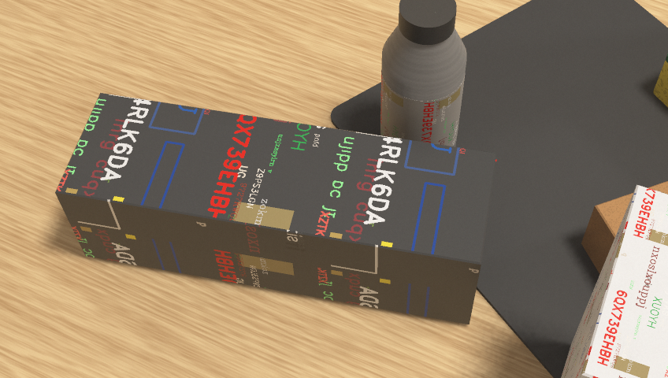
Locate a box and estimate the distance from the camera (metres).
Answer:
[281, 205], 0.494 metres

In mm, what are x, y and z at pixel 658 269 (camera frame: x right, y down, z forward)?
(125, 31, 370)

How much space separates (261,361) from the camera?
0.52 metres

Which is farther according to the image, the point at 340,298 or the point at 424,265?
the point at 340,298

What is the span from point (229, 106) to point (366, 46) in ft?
0.34

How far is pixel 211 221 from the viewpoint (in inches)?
19.44

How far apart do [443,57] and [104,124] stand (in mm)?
189

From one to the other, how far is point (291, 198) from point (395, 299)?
0.08 m

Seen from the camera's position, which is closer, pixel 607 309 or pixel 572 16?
pixel 607 309

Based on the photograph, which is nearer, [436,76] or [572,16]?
[436,76]

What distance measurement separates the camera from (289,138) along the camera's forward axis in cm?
51.9

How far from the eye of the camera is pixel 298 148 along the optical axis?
20.26 inches

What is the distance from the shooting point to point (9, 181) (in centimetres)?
59.5

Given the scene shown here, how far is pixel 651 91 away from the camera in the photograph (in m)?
0.62

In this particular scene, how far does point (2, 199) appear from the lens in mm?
587

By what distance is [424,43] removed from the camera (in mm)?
500

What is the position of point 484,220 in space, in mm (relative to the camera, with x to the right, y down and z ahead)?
(76, 16, 485)

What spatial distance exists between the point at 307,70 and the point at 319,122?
4.5 centimetres
